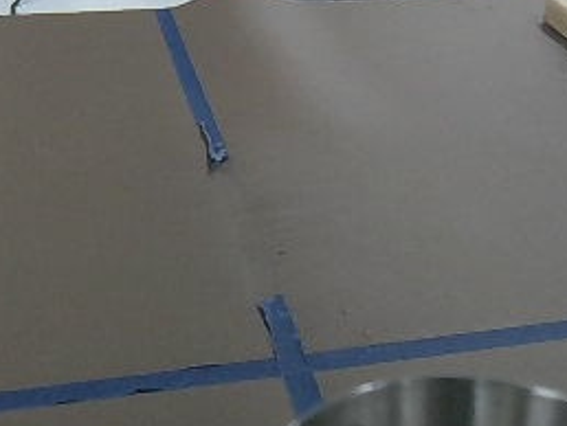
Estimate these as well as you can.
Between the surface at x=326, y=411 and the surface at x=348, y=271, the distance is ten inches.
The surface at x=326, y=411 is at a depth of five inches.
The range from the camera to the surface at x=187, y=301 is fourteen inches.
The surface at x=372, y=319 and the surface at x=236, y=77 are ten inches apart.
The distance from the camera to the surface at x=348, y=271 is fifteen inches.
